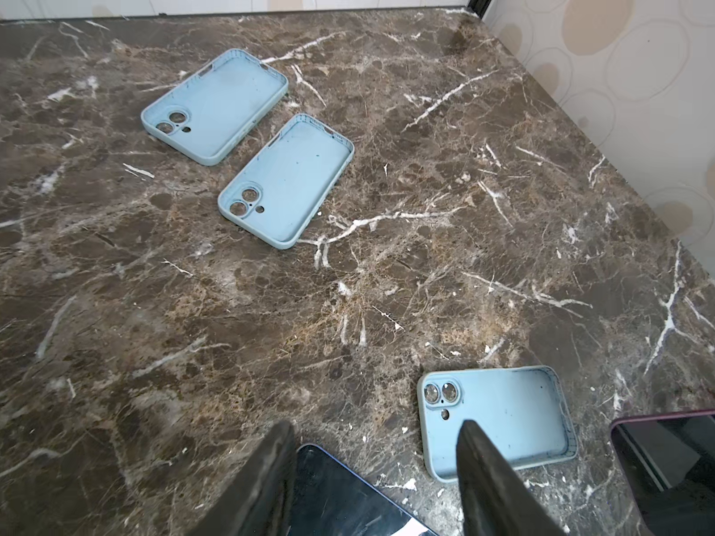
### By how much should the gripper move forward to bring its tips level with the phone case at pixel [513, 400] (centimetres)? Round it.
13 cm

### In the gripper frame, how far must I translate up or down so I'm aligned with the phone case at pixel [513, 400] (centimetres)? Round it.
down 14 cm

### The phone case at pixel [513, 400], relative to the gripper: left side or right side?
right

